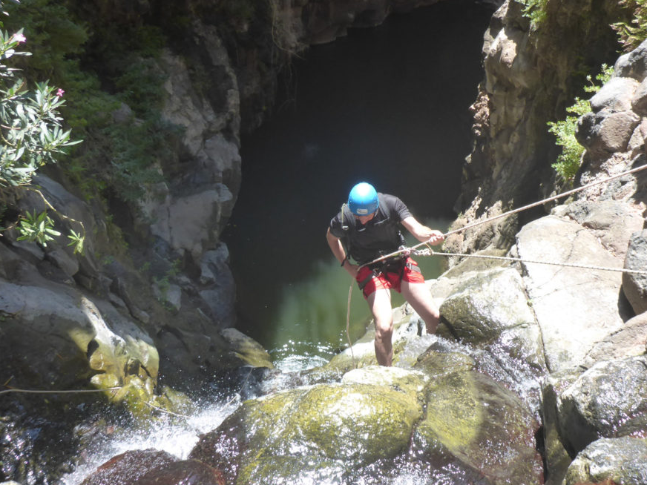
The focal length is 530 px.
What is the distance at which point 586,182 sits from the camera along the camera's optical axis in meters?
6.32

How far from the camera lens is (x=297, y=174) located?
1549cm

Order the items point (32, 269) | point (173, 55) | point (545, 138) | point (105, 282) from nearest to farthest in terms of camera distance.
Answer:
1. point (32, 269)
2. point (105, 282)
3. point (545, 138)
4. point (173, 55)

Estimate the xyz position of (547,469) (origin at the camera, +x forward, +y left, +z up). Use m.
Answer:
(3.97, -1.71, -1.73)

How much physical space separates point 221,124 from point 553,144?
7.19m

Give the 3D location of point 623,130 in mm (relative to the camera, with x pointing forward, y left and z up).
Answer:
(5980, -3416, 1270)

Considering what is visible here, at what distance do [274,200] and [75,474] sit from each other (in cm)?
1024

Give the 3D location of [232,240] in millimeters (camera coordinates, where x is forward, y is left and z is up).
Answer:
(12791, 2160, 41)

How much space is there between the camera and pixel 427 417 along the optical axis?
441 cm

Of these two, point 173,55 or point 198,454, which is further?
point 173,55

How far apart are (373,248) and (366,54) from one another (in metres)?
19.5

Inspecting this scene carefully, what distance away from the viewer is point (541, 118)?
862 centimetres

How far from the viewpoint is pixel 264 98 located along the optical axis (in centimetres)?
1646

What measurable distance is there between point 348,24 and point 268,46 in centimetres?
1058

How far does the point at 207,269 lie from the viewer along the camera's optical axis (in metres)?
10.1

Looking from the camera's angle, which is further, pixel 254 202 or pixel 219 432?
pixel 254 202

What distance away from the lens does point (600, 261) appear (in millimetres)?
5446

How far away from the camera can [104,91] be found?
31.1 feet

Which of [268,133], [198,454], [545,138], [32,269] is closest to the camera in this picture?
[198,454]

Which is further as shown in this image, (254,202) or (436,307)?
(254,202)

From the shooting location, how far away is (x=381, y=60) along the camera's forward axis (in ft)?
74.2

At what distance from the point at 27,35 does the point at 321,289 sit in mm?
6754

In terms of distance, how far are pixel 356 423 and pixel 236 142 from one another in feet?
31.7
